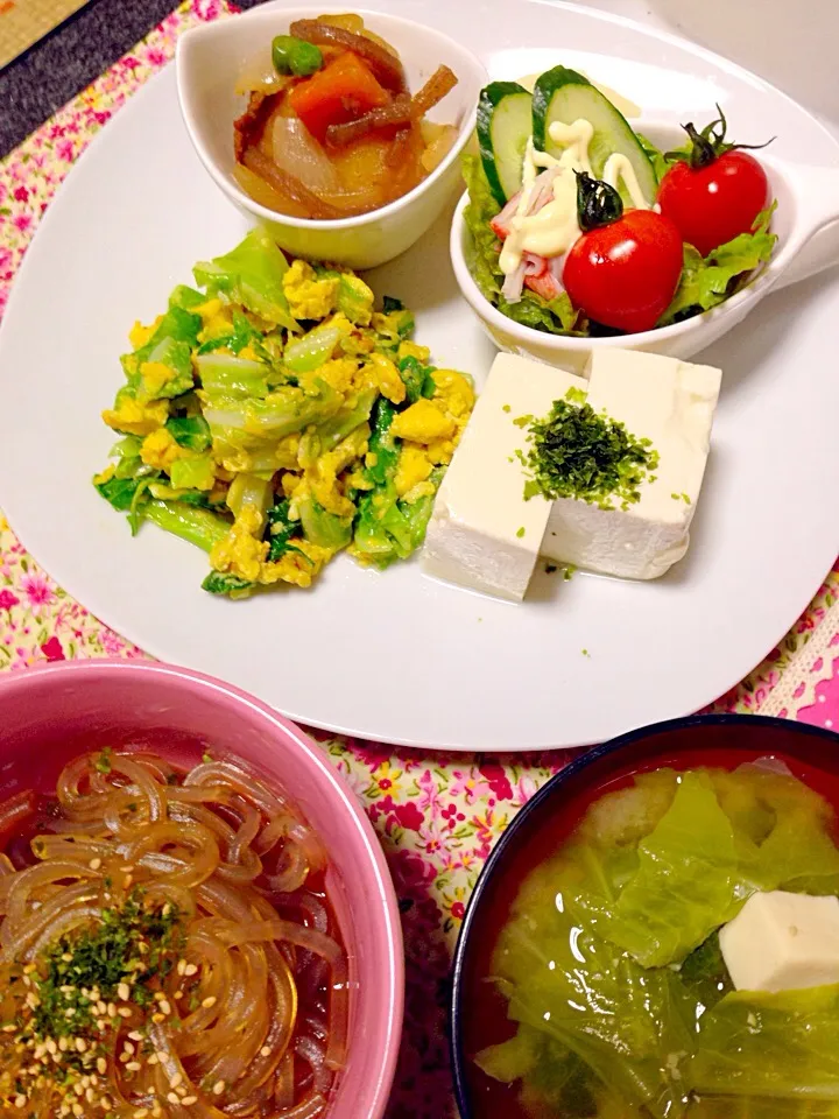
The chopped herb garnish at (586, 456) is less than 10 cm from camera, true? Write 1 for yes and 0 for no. 0
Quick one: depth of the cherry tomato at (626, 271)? 34 cm
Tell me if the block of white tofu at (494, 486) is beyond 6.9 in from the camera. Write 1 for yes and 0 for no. 1
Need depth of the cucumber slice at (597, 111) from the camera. 36 cm
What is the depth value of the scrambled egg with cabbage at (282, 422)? 36 cm
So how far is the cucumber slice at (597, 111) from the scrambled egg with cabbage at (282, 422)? 12 cm
